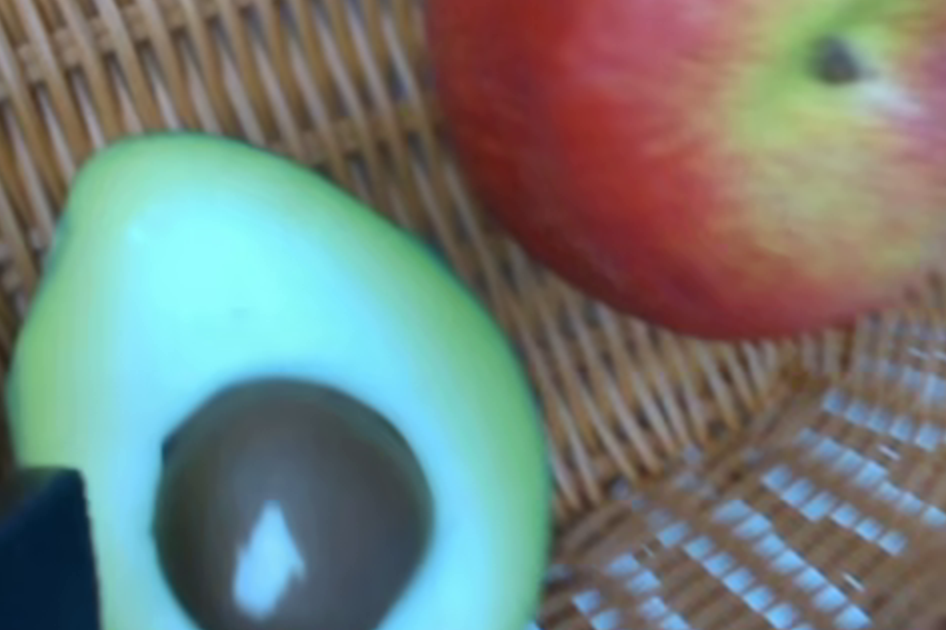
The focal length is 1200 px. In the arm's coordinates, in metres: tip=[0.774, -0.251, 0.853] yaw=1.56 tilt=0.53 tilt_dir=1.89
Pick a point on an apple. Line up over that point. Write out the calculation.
Apple: pixel (757, 33)
Spot straight below the gripper: (440, 417)
Offset right in the picture ≈ 0.025 m
Offset up in the picture ≈ 0.047 m
Picture right, in the arm's axes = (cos(yaw), sin(yaw)) = (cos(1.56), sin(1.56)) = (0.011, 1.000)
Picture up, in the arm's axes = (-sin(yaw), cos(yaw)) = (-1.000, 0.011)
Move = offset right × picture right + offset up × picture up = 0.025 × (0.011, 1.000) + 0.047 × (-1.000, 0.011) = (-0.047, 0.026) m
Goal = tip + move = (0.774, -0.251) + (-0.047, 0.026) = (0.727, -0.225) m
Length of the move = √((-0.047)² + 0.026²) = 0.054 m
Lined up before the move (within 0.02 m)? 0.054 ≥ 0.02, so no
